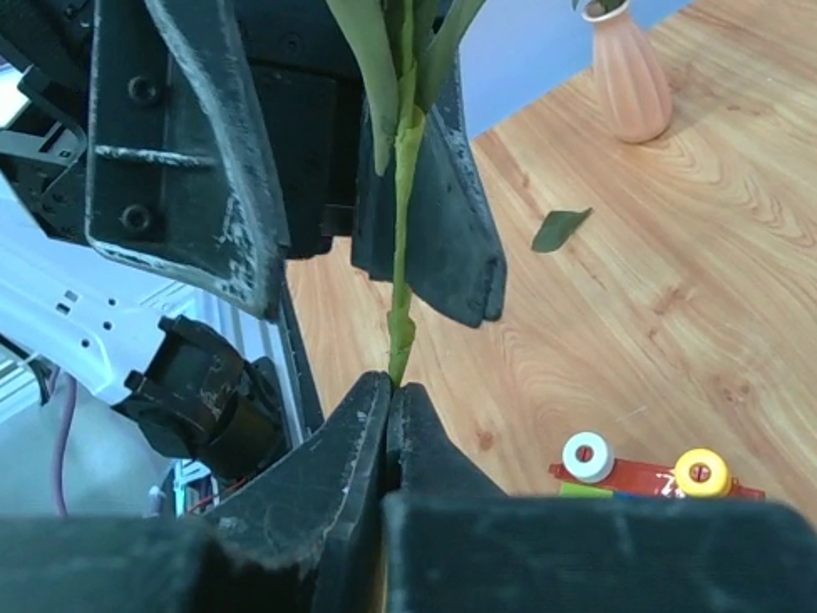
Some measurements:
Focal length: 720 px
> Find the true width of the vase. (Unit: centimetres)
approximately 5.6cm
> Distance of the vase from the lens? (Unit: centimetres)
approximately 59.7cm
